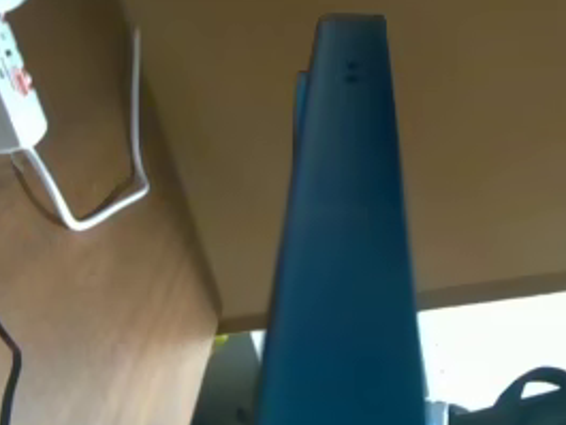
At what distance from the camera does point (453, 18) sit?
84.3 centimetres

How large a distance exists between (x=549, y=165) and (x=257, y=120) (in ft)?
1.291

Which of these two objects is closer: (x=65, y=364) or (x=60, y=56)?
(x=65, y=364)

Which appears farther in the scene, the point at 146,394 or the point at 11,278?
the point at 146,394

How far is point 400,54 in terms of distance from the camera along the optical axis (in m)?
0.871

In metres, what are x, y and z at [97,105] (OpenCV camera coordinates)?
(-0.196, -0.114, 0.767)

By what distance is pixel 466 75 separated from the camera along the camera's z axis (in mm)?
863

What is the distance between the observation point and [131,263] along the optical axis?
2.517ft

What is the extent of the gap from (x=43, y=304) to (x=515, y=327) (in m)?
2.736

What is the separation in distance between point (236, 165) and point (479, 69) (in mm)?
351

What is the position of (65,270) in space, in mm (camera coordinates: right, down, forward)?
(-188, 50, 626)

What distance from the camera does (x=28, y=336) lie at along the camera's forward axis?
55.0cm

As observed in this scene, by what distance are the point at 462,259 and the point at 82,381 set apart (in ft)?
1.803

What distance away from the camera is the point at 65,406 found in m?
0.579

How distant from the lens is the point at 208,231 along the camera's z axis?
1015mm

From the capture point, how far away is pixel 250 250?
1013 millimetres

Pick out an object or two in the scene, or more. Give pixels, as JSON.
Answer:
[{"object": "phone", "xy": [342, 325]}]

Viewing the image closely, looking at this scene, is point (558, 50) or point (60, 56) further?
point (558, 50)
